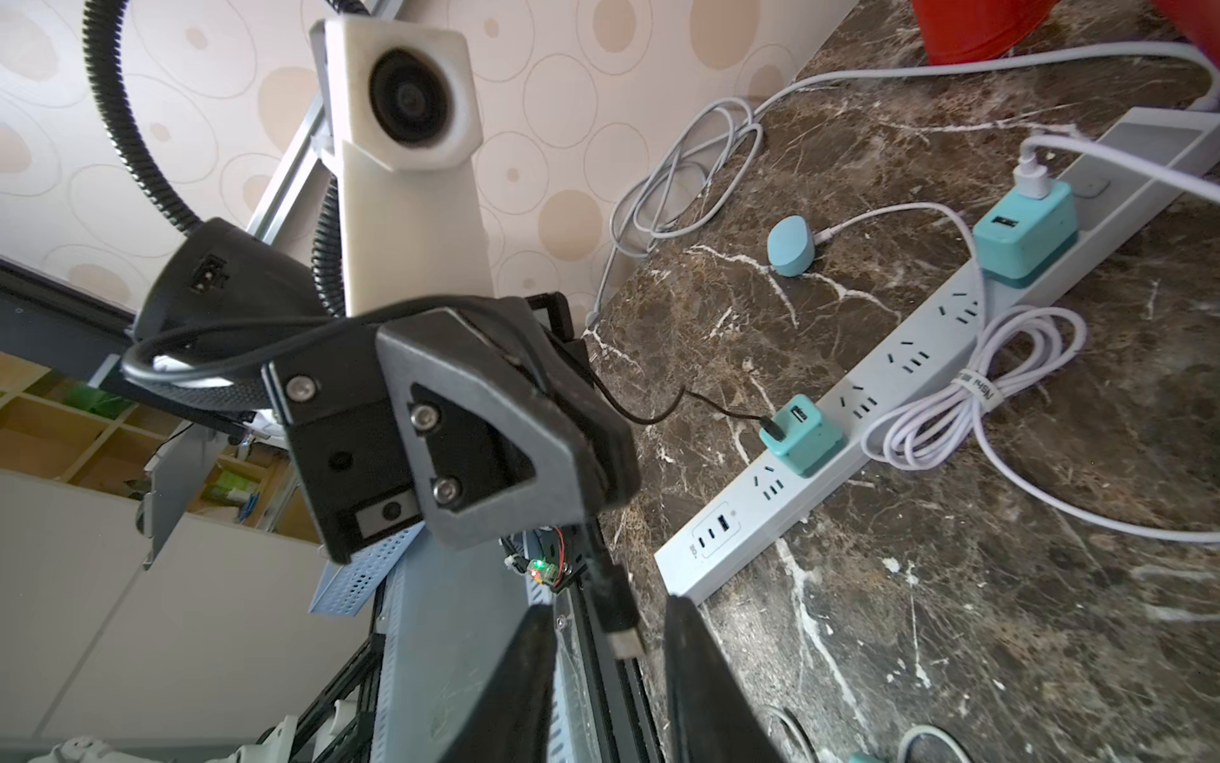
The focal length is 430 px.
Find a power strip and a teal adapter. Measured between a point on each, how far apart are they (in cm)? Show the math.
Power strip: pixel (917, 358), depth ≈ 28.8 cm
Teal adapter: pixel (1027, 229), depth ≈ 23.3 cm
Offset in the image plane ≈ 6.7 cm
Depth offset = 28.8 - 23.3 = 5.5 cm
Total distance = √(offset in the image plane² + depth offset²) = √(6.7² + 5.5²) = 8.7 cm
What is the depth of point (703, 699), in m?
0.07
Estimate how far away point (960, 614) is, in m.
0.24
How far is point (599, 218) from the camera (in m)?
0.69
